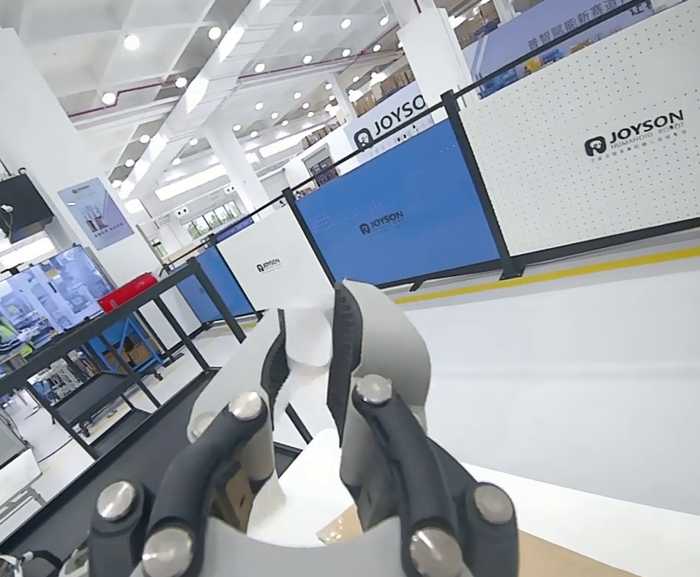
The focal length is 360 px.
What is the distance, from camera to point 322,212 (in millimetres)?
2904

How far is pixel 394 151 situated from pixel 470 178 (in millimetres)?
517

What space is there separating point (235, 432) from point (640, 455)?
1.39 m

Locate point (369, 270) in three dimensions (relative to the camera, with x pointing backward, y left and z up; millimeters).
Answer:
(-2959, -150, 101)

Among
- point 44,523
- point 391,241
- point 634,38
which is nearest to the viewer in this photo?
point 44,523

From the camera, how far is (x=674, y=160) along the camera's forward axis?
171.4 cm

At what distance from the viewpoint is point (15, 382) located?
0.57 metres

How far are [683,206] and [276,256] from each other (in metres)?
2.79

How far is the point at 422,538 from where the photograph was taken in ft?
0.20

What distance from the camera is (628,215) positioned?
1924 mm

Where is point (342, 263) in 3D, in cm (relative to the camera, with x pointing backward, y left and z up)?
(-305.0, 6.9, 16.7)

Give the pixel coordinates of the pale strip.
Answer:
[309,347]

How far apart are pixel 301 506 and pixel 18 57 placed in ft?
15.53

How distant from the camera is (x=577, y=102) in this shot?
181.1 centimetres

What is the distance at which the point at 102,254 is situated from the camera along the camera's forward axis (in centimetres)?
340.6

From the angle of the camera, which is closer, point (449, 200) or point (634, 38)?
point (634, 38)

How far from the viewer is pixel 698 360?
1.25m

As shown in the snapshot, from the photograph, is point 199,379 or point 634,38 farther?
point 634,38
